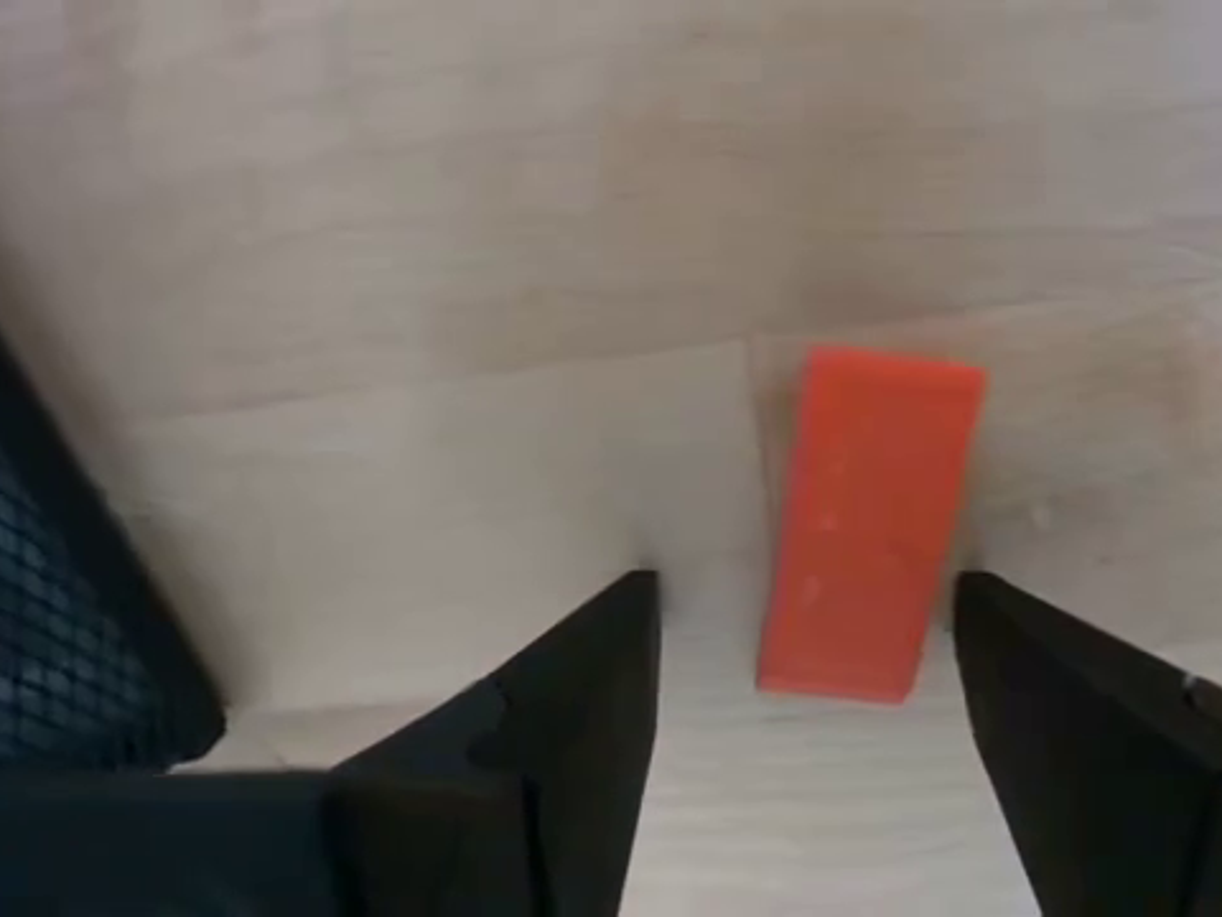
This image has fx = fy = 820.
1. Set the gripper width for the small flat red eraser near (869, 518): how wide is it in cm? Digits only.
1.8
